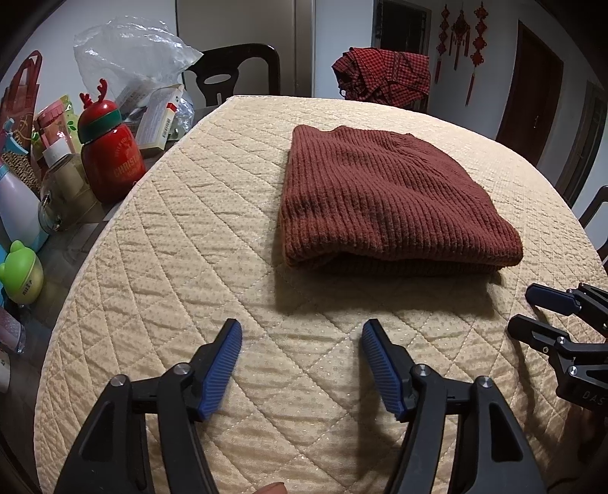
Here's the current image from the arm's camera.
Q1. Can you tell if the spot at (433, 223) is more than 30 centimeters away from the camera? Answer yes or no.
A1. no

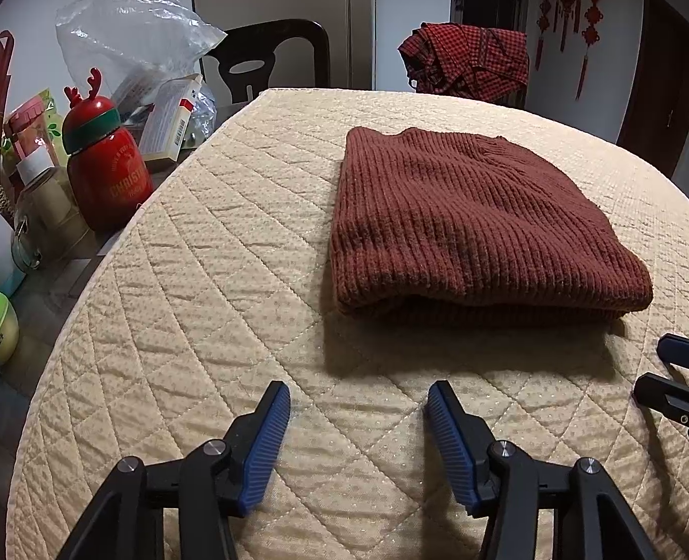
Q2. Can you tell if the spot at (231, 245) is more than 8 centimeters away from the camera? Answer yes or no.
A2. yes

